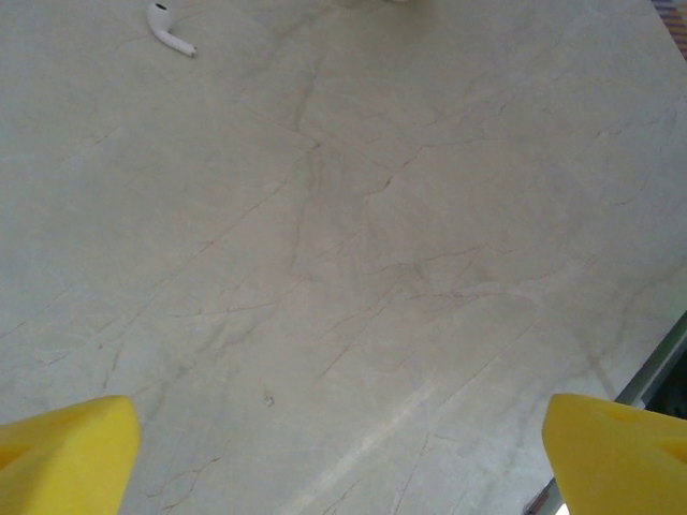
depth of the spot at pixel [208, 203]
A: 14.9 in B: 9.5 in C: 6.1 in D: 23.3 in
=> B
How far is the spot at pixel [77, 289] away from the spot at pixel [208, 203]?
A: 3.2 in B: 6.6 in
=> A
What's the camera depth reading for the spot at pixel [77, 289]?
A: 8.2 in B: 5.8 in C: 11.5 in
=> A
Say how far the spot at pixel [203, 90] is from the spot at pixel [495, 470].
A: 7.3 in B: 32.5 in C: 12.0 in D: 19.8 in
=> C
